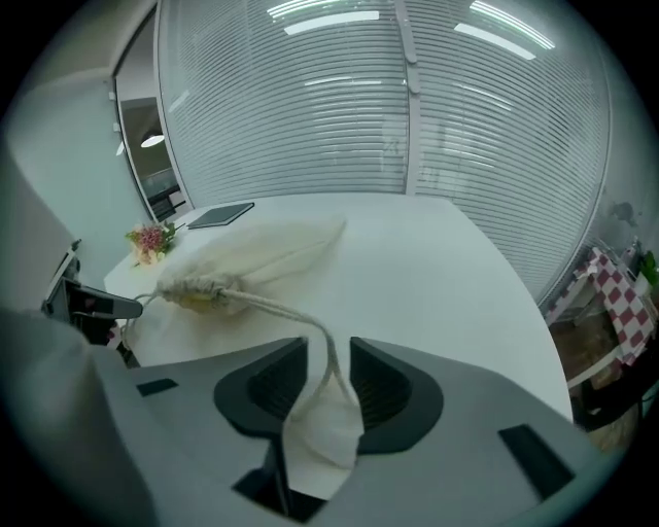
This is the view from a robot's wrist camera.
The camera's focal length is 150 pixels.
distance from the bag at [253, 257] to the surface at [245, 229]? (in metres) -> ~0.148 meters
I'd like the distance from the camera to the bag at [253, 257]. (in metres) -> ~0.241 meters
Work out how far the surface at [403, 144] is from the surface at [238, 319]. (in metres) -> ~0.576 meters
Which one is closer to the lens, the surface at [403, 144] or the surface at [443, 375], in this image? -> the surface at [443, 375]
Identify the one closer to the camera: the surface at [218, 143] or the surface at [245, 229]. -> the surface at [245, 229]
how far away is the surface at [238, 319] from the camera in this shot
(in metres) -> ~0.155 meters
